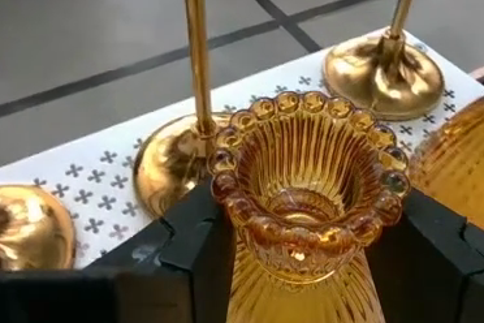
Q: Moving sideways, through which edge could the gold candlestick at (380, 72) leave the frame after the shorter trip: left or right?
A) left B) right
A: B
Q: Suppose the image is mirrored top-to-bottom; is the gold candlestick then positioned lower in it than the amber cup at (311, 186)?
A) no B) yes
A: B
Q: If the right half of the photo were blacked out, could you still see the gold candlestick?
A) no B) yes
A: A
